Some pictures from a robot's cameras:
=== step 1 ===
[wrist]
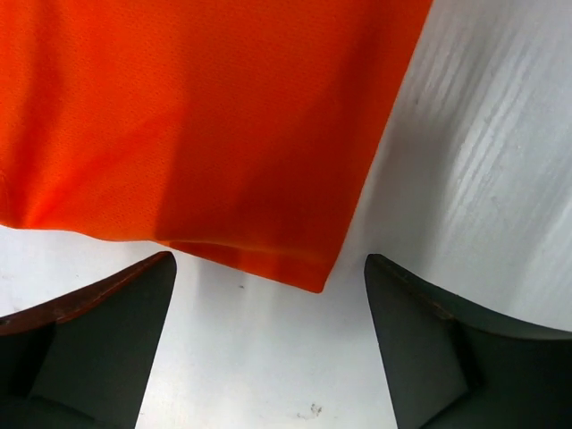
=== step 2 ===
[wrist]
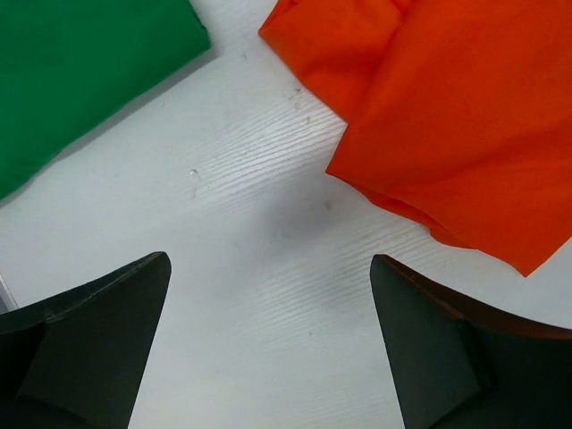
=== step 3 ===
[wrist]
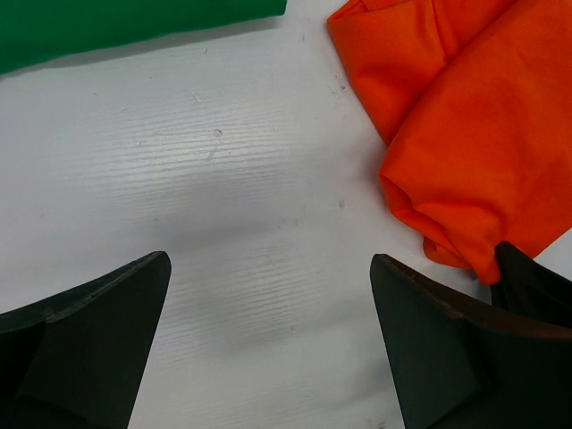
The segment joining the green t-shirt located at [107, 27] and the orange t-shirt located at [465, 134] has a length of 23.5 cm.
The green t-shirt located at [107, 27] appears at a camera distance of 19.9 cm.
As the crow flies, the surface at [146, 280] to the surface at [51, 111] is 16.1 cm.
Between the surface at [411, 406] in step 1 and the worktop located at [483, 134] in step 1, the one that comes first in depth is the surface at [411, 406] in step 1.
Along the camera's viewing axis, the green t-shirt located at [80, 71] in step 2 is 23.1 cm out.
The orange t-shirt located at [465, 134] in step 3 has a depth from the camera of 23.7 cm.
